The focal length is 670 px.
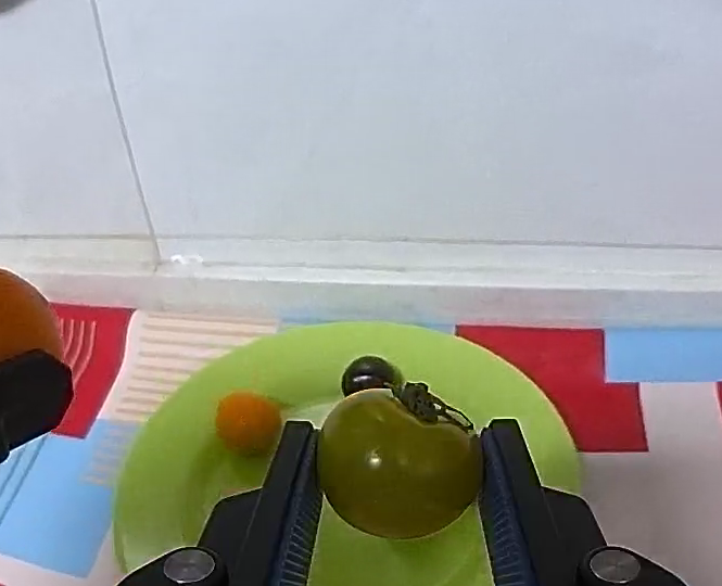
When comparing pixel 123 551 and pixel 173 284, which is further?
pixel 173 284

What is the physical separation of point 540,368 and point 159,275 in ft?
0.774

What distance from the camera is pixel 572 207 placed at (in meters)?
0.345

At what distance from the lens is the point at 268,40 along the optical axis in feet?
1.029

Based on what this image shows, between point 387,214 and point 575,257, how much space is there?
0.109 meters

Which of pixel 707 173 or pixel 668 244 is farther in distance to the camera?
pixel 668 244

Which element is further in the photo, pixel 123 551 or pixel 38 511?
pixel 38 511

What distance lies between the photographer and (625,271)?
0.356 m

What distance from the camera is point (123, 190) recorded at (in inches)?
15.26

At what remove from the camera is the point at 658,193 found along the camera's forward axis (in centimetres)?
32.9

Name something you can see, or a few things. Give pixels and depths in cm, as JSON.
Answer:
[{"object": "green tomato", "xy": [399, 465], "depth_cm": 10.7}, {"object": "small orange fruit", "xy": [247, 421], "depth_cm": 32.2}]

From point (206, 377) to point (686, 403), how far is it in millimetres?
264

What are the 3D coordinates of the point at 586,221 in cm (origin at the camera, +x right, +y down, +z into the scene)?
(12.3, -3.8, 34.8)

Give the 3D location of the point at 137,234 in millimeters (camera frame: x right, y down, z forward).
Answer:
(-142, -36, 408)

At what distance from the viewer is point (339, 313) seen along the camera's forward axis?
1.296 feet

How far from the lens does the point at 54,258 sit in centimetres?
42.6

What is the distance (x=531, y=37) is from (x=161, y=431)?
26.9 centimetres

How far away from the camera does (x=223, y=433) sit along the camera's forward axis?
325 mm
